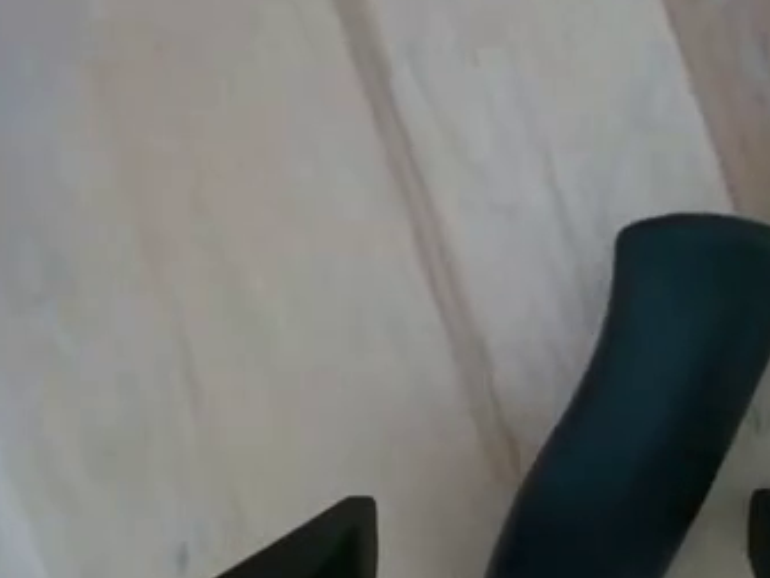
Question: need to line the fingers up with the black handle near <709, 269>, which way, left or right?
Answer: Should be right.

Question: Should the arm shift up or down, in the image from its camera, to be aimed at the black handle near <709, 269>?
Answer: Go up to aim at the black handle near <709, 269>.

